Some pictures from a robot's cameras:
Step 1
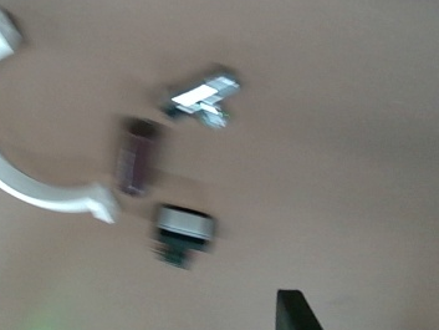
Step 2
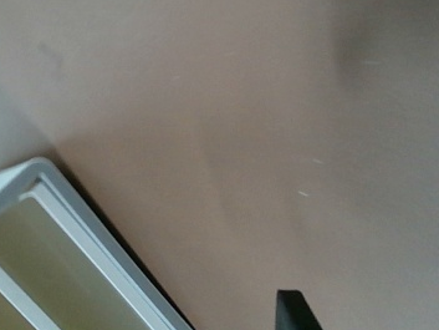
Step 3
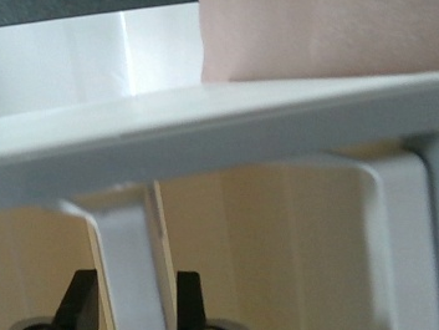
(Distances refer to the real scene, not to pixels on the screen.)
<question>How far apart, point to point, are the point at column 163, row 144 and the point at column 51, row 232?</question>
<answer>The straight-line distance between the point at column 163, row 144 and the point at column 51, row 232 is 0.139 m.</answer>
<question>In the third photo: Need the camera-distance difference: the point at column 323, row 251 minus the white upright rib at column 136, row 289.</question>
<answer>Compared with the white upright rib at column 136, row 289, the point at column 323, row 251 is farther from the lens by 0.070 m.</answer>
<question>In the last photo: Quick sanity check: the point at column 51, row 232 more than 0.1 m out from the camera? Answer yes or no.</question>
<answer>yes</answer>
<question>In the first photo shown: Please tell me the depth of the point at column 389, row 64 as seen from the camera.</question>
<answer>Along the camera's viewing axis, the point at column 389, row 64 is 0.362 m out.</answer>
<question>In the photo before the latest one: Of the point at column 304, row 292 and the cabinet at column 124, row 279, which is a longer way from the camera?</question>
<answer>Between the cabinet at column 124, row 279 and the point at column 304, row 292, the one that lies farther from the camera is the cabinet at column 124, row 279.</answer>
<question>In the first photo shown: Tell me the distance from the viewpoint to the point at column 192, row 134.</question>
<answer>From the lens, the point at column 192, row 134 is about 0.401 m away.</answer>
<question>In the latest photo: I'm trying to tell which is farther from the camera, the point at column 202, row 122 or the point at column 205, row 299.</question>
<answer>Of the pair the point at column 202, row 122 and the point at column 205, row 299, the one farther out is the point at column 205, row 299.</answer>
